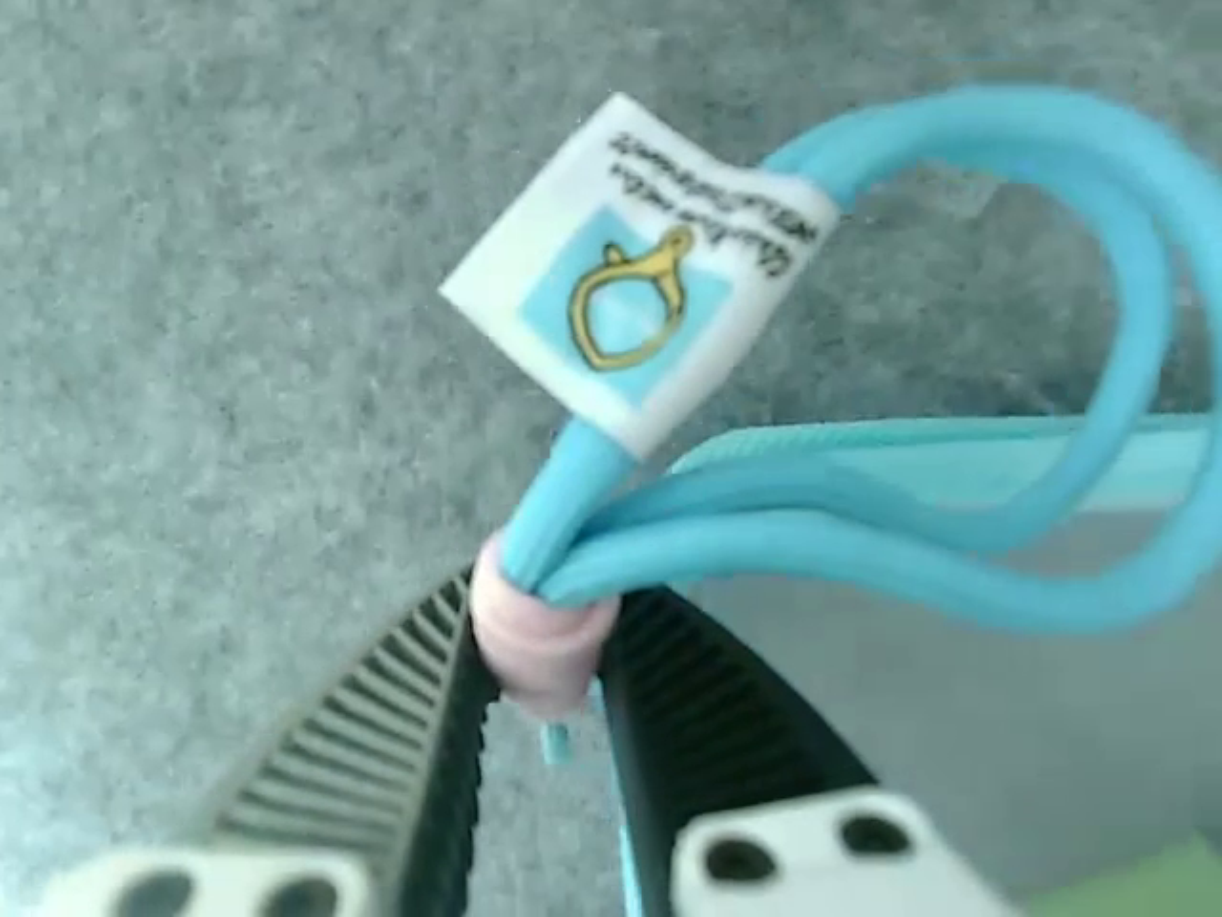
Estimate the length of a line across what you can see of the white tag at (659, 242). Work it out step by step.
True size ≈ 2.6 cm
Endpoints: (539, 380), (727, 166)
Size in pixels = √((727 − 539)² + (380 − 166)²) = 285 px
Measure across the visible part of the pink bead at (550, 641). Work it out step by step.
True size ≈ 1.8 cm
Endpoints: (472, 600), (596, 666)
Size in pixels = √((596 − 472)² + (666 − 600)²) = 140 px
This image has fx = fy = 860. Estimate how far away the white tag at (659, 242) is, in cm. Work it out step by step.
Depth = focal length × true size ÷ size in pixels = 860 × 2.6 ÷ 285 = 7.8 cm
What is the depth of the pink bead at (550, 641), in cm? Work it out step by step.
Depth = focal length × true size ÷ size in pixels = 860 × 1.8 ÷ 140 = 11.1 cm
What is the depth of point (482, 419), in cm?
16.4
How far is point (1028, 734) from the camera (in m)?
0.149
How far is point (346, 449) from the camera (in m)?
0.168
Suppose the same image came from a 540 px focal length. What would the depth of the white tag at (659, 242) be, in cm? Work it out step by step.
Depth = focal length × true size ÷ size in pixels = 540 × 2.6 ÷ 285 = 4.9 cm
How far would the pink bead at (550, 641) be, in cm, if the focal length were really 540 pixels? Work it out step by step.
Depth = focal length × true size ÷ size in pixels = 540 × 1.8 ÷ 140 = 6.9 cm
